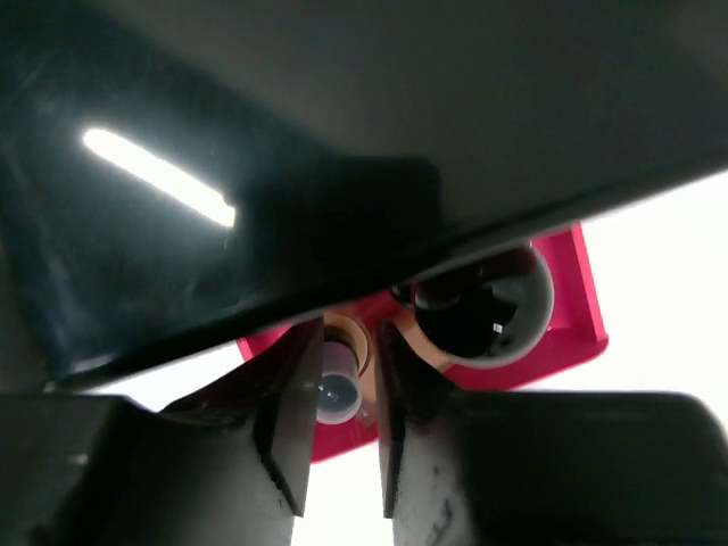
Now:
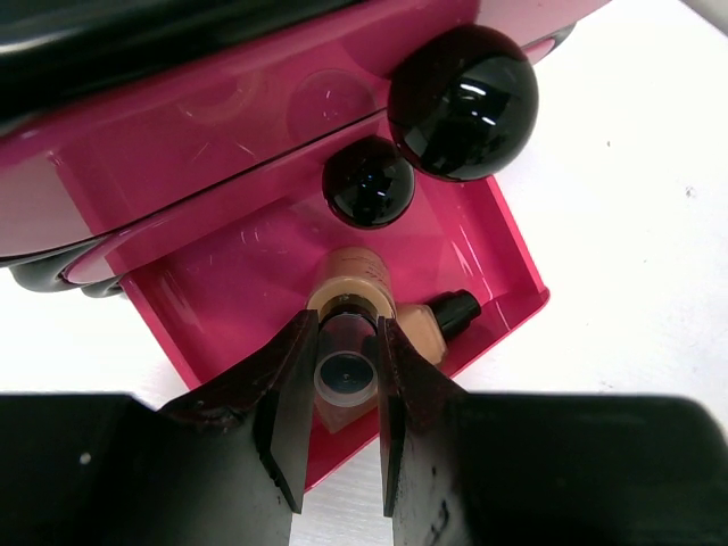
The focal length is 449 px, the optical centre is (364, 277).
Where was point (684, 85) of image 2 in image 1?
out of view
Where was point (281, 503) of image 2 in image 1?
on the gripper
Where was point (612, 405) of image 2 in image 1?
on the gripper
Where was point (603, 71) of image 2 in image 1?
out of view
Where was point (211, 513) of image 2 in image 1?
on the gripper
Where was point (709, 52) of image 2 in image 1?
out of view
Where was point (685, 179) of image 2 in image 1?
out of view
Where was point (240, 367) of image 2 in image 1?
on the gripper
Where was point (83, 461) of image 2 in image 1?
on the gripper
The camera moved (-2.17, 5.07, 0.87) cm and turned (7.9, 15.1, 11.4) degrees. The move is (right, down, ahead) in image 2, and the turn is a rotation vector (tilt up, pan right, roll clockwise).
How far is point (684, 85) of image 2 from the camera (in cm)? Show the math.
In image 1: out of view, so can't triangulate
Depth ≈ 33.8 cm
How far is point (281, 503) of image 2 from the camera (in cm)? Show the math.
In image 1: it moves with the camera, so can't triangulate
Depth ≈ 9.1 cm
